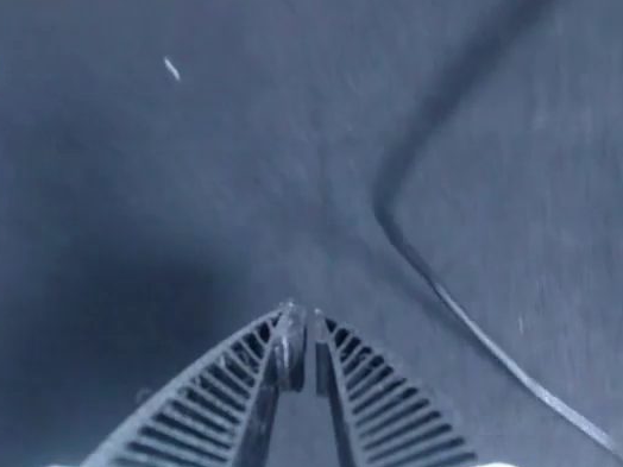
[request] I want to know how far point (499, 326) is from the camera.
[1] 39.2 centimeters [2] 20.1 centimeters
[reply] [2]
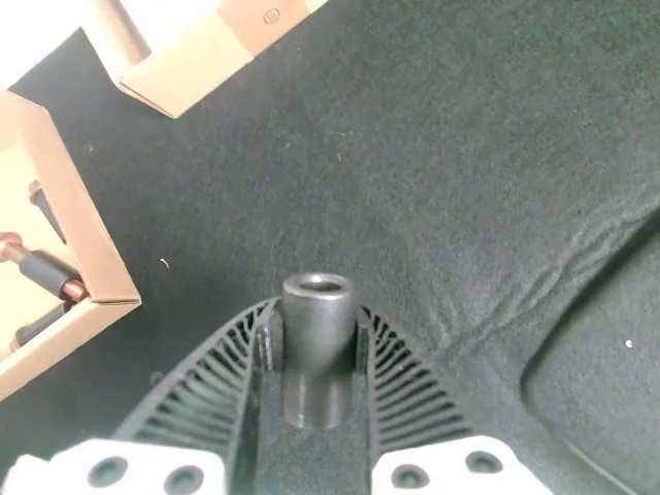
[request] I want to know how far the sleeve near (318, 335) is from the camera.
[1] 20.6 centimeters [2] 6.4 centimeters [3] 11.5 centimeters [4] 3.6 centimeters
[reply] [3]
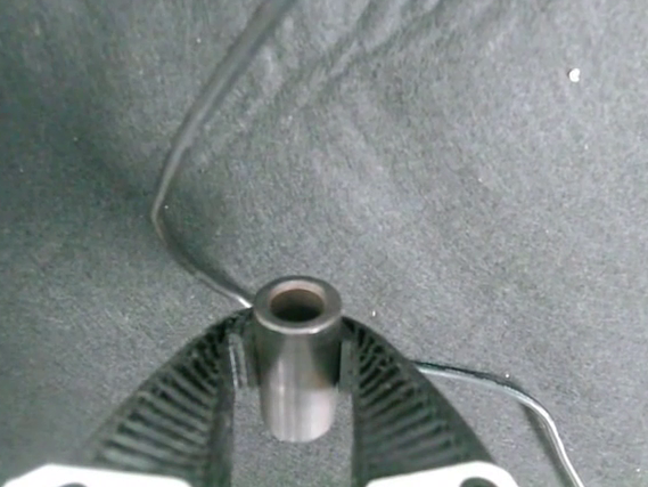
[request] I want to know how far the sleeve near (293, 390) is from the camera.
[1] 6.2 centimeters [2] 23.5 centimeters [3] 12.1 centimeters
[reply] [3]
